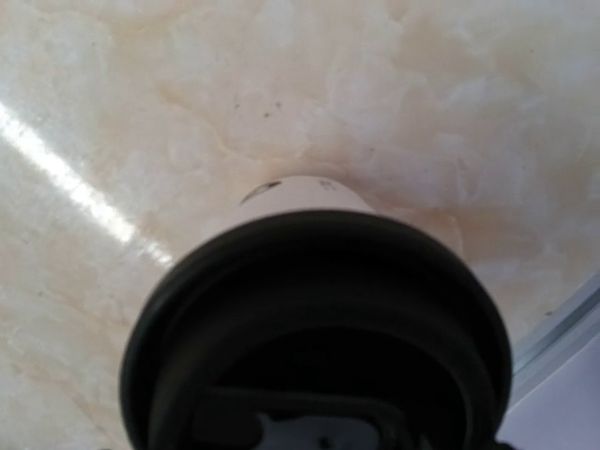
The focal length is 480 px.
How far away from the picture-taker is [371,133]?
0.627ft

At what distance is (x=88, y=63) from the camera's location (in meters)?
0.180

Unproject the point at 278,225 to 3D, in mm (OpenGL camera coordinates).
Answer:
(-3, 0, -93)

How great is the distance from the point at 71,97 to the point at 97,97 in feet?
0.038

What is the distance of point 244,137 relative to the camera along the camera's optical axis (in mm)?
191

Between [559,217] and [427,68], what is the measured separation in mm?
92

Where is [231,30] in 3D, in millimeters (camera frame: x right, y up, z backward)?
(-25, 76, -177)

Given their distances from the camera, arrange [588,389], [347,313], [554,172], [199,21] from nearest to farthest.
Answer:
[347,313], [199,21], [554,172], [588,389]

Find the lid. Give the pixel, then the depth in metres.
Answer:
[319, 328], 0.092 metres

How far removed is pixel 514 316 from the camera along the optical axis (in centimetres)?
22.0

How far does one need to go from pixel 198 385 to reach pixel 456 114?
152 mm

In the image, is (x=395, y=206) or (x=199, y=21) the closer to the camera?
(x=199, y=21)

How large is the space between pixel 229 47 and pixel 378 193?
0.085 metres

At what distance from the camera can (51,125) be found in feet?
0.617

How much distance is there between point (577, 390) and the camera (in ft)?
0.883

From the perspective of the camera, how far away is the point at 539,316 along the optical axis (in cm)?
22.0

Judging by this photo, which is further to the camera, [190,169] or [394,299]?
[190,169]

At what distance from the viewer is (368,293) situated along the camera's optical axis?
9.3cm
